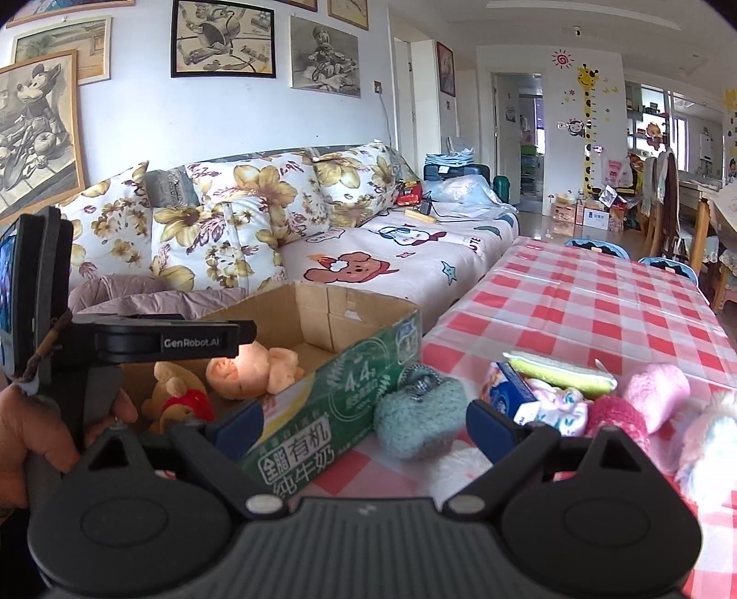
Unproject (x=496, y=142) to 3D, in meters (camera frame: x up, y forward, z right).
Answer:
(2.321, 3.734, 1.642)

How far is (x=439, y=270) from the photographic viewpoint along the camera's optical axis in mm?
973

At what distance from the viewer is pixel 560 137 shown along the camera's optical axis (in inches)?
124.69

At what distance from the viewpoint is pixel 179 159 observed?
1046 mm

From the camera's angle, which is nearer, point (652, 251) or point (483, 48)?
point (652, 251)

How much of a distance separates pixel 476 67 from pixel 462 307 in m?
4.342

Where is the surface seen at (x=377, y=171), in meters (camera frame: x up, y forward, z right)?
(0.707, 1.484, 0.044)

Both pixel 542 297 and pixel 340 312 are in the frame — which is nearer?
pixel 340 312

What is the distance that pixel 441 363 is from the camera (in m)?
0.427

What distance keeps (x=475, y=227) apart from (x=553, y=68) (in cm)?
341.7

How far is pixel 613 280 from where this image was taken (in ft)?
2.132

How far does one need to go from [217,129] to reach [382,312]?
4.081ft

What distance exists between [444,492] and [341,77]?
2.022 meters

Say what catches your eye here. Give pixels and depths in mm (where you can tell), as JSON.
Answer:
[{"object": "bear", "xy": [178, 403]}, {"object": "teal pouch", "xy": [422, 417], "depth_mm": 277}]

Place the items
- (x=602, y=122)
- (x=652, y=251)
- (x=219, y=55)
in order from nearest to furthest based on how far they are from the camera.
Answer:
1. (x=219, y=55)
2. (x=652, y=251)
3. (x=602, y=122)

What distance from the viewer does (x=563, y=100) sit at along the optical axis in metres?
2.935

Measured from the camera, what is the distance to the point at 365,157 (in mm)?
1458

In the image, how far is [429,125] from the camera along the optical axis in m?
2.709
